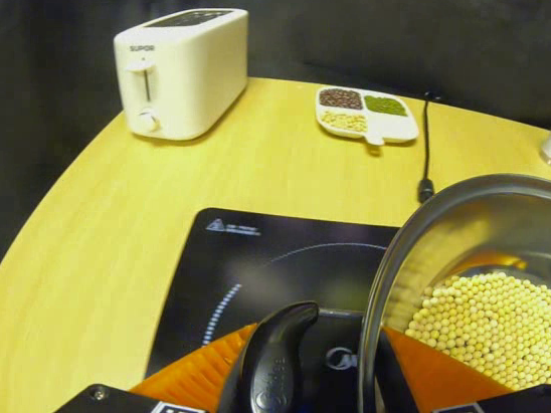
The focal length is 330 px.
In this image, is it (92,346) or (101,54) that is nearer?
(92,346)

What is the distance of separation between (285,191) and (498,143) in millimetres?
398

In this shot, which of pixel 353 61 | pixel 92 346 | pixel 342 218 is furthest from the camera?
pixel 353 61

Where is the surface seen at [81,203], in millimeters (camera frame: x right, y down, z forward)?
(-228, -2, 329)

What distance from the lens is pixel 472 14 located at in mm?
396

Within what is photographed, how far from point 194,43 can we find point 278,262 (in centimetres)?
28.0

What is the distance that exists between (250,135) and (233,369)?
373 millimetres

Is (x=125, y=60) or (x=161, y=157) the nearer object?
(x=125, y=60)

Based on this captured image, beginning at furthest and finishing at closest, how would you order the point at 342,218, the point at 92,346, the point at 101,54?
the point at 101,54
the point at 342,218
the point at 92,346

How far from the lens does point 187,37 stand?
300 mm

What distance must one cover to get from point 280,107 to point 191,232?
12.72 inches

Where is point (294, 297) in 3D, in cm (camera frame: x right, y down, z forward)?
(1.1, 6.8, 20.4)

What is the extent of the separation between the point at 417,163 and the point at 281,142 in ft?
0.612

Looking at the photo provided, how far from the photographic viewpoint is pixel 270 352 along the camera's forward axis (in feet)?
0.338

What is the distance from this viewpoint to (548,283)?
0.172 meters

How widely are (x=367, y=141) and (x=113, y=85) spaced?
1.587 feet

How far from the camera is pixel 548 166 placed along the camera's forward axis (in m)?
0.409

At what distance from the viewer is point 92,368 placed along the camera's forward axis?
7.79 inches

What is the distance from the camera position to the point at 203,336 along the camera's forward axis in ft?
0.599

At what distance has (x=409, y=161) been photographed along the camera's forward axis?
1.306 ft

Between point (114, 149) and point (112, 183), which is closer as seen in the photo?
point (112, 183)

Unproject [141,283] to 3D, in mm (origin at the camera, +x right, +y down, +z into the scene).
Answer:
(-121, 78, 262)

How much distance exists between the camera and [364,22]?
486mm
